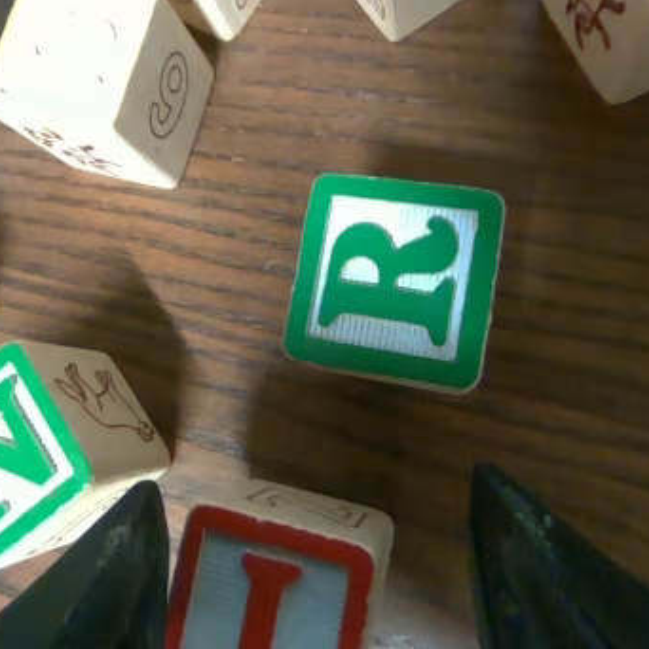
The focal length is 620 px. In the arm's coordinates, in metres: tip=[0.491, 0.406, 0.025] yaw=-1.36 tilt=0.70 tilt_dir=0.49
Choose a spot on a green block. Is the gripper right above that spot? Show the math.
Green block: pixel (389, 317)
Spot straight below the gripper: (300, 530)
Gap right in the image ≈ 0.016 m
Gap up in the image ≈ 0.031 m
Image right, in the arm's axes = (cos(yaw), sin(yaw)) = (cos(-1.36), sin(-1.36)) = (0.209, -0.978)
Image up, in the arm's axes = (-sin(yaw), cos(yaw)) = (0.978, 0.209)
Move = gap right × image right + gap up × image up = 0.016 × (0.209, -0.978) + 0.031 × (0.978, 0.209) = (0.034, -0.009) m
Goal = tip + move = (0.491, 0.406) + (0.034, -0.009) = (0.525, 0.397) m
Distance to move = √(0.034² + (-0.009)²) = 0.035 m
Lined up (within 0.02 m)? 0.035 ≥ 0.02, so no
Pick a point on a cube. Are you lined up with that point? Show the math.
Cube: pixel (27, 450)
Spot straight below the gripper: (300, 530)
Gap right in the image ≈ -0.045 m
Gap up in the image ≈ 0.012 m
Image right, in the arm's axes = (cos(yaw), sin(yaw)) = (cos(-1.36), sin(-1.36)) = (0.209, -0.978)
Image up, in the arm's axes = (-sin(yaw), cos(yaw)) = (0.978, 0.209)
Move = gap right × image right + gap up × image up = -0.045 × (0.209, -0.978) + 0.012 × (0.978, 0.209) = (0.002, 0.047) m
Goal = tip + move = (0.491, 0.406) + (0.002, 0.047) = (0.493, 0.453) m
Distance to move = √(0.002² + 0.047²) = 0.047 m
Lined up (within 0.02 m)? 0.047 ≥ 0.02, so no
